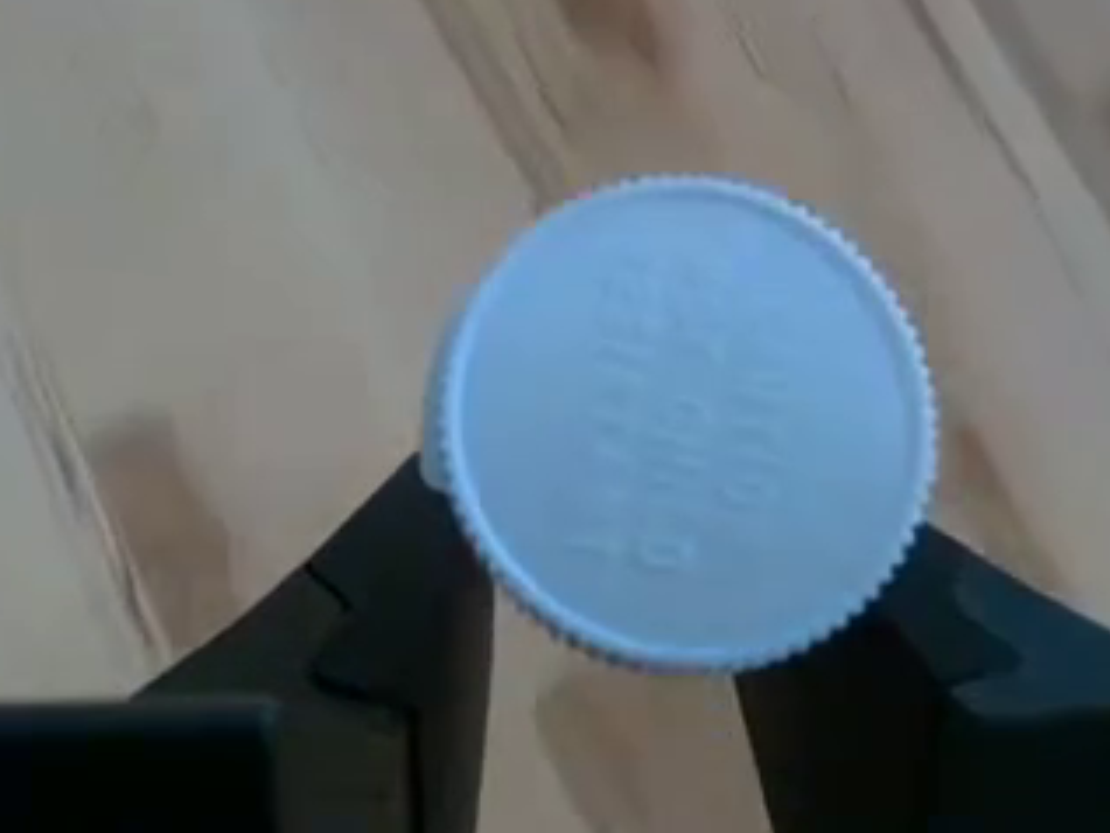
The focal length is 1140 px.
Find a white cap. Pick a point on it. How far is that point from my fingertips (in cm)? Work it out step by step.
Where the fingertips would meet: pixel (610, 465), depth: about 10.9 cm
White cap: pixel (677, 397), depth: about 6.0 cm
Ahead = object depth - fingertip depth = 6.0 - 10.9 = -4.9 cm
Right of the fingertips: about -0.1 cm
Down from the fingertips: about -1.2 cm
Straight-line distance = sqrt(ahead^2 + right^2 + down^2) = sqrt((-4.9)^2 + (-0.1)^2 + (-1.2)^2) = 5.0 cm
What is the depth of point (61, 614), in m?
0.166
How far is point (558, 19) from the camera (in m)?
0.202
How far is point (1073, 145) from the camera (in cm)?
20.9
